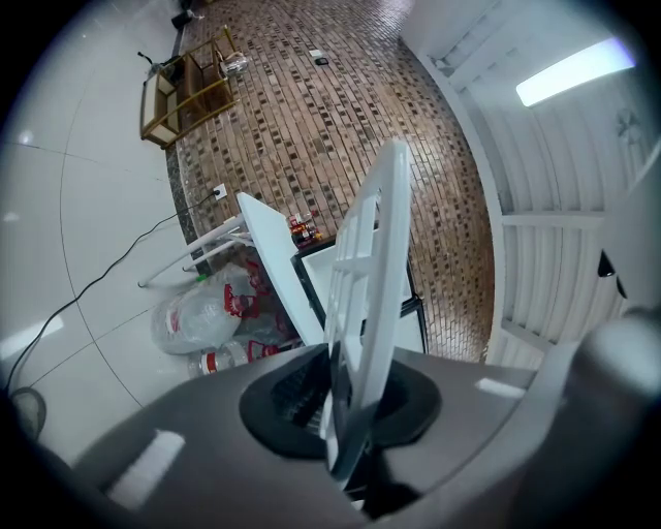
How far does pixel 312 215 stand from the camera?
919 millimetres

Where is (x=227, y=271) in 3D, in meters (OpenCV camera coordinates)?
(-0.541, 0.046, 0.710)

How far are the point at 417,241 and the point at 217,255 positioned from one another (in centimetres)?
140.3

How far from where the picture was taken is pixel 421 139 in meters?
0.889

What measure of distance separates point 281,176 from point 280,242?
546 millimetres

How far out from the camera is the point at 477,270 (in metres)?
1.112

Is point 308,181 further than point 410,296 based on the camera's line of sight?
Yes

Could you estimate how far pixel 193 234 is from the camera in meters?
0.871

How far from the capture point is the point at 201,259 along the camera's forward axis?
872 mm

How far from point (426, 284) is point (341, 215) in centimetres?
80.7

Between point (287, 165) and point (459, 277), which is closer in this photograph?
point (287, 165)

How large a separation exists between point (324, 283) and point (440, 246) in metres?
0.905

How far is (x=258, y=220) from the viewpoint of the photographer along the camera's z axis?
1.351 ft

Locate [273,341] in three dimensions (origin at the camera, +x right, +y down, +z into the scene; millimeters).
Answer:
(-294, 388, 687)

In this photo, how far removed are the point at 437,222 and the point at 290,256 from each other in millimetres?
1042

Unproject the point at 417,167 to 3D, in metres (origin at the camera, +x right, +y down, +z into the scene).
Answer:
(0.594, -0.667, 0.925)

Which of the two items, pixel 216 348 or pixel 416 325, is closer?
pixel 216 348

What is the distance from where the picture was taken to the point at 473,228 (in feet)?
3.423

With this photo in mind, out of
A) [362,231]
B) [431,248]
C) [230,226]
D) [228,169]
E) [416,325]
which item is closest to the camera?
[362,231]

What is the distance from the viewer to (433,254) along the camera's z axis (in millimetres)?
1038

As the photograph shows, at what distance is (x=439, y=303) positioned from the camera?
1.119 meters

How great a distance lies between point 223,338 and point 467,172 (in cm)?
197.3

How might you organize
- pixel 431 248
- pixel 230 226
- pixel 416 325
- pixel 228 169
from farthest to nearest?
pixel 431 248 > pixel 228 169 > pixel 416 325 > pixel 230 226
